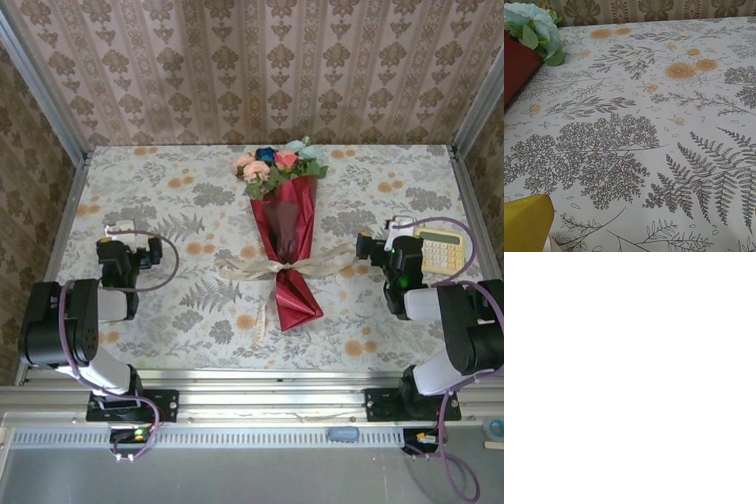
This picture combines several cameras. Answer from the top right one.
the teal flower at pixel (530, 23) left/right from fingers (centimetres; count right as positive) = -17
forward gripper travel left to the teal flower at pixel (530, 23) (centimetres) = 25
